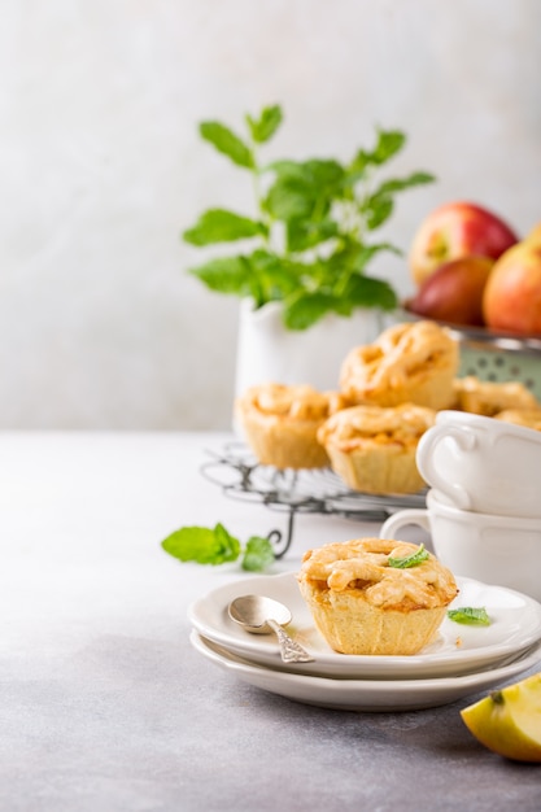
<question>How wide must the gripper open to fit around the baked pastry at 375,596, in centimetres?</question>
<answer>7 cm</answer>
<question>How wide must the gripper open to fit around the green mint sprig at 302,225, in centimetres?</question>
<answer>17 cm</answer>
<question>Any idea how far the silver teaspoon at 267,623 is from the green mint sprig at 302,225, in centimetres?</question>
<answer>58 cm</answer>
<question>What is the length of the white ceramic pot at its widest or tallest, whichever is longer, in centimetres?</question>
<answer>11 cm</answer>
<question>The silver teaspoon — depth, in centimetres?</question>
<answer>93 cm</answer>
